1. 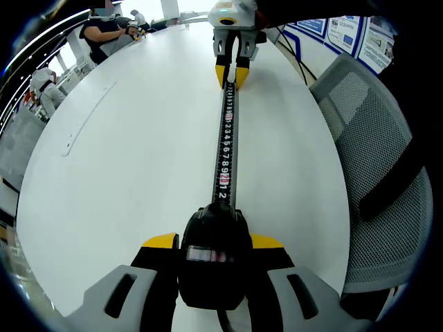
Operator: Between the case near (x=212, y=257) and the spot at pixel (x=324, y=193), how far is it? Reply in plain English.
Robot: I get 19 cm.
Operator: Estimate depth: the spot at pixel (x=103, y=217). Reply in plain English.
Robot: 16 cm.
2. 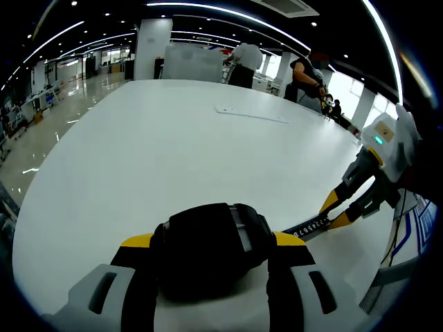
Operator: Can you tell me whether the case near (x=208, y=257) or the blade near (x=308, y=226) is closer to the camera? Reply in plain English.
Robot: The case is the nearer one.
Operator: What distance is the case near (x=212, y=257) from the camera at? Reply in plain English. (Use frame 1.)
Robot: About 7 cm from the camera.
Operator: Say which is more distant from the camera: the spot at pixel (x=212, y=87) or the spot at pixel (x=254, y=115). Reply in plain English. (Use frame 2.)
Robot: The spot at pixel (x=212, y=87) is the farther one.
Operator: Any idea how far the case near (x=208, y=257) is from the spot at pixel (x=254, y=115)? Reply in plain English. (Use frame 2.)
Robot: Close to 50 cm.
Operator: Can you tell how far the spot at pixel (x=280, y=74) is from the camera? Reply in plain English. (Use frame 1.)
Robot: 31 cm from the camera.
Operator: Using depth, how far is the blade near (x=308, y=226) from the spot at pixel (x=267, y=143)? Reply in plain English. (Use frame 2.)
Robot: Looks like 23 cm.
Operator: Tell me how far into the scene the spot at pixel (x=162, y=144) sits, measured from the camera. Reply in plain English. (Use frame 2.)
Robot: That's 26 cm.
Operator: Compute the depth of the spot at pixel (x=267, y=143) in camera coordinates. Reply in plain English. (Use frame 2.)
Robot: Close to 35 cm.
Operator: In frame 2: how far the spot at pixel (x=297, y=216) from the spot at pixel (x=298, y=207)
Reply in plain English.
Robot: Best guess: 2 cm.
